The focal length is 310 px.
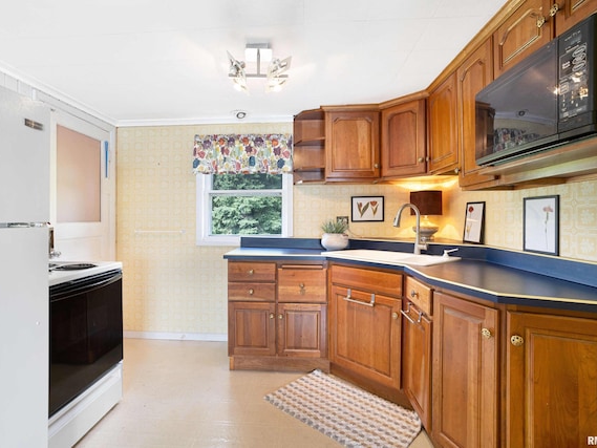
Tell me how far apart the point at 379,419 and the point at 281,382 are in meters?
0.74

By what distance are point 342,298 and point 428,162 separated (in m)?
1.20

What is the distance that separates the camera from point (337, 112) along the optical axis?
2664mm

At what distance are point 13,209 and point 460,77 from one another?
230 centimetres

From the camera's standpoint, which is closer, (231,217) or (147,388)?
(147,388)

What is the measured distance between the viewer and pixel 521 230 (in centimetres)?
184

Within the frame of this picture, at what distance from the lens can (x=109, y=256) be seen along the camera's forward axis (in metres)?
2.99

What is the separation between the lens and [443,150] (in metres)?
2.15

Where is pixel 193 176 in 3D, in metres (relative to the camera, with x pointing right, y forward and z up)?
(-1.06, 3.07, 0.48)

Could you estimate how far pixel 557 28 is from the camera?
1.25 metres

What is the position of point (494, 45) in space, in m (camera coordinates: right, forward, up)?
(1.00, 1.62, 0.91)

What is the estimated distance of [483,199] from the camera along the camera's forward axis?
87.3 inches

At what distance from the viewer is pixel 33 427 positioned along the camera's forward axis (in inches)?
42.0

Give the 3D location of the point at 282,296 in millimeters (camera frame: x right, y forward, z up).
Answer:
(-128, 2425, -568)

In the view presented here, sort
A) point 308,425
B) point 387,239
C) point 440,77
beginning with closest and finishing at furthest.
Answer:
point 308,425
point 440,77
point 387,239

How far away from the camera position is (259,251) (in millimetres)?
2639

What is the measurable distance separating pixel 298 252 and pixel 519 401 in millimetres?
1703

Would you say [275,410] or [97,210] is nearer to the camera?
[275,410]

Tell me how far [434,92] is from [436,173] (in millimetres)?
581

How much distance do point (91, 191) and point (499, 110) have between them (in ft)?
10.3

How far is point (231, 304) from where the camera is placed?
8.01ft

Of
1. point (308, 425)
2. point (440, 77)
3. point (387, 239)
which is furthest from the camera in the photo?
point (387, 239)

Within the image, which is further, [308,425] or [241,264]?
[241,264]
